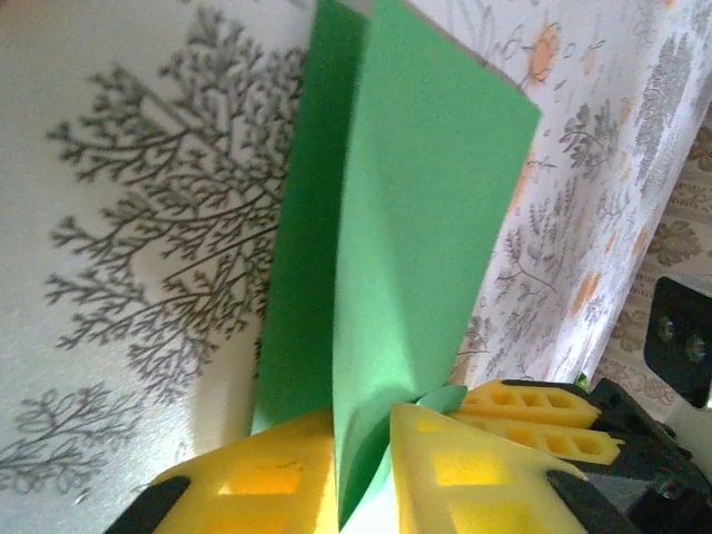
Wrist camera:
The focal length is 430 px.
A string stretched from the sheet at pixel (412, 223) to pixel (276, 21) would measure 0.056 m.
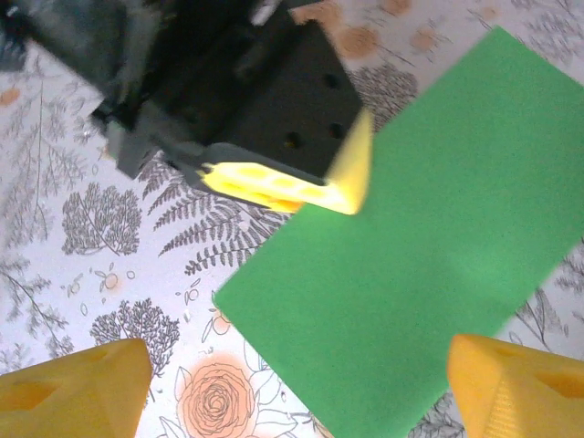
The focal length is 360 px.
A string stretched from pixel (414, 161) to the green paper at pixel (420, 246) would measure 0.036 m.
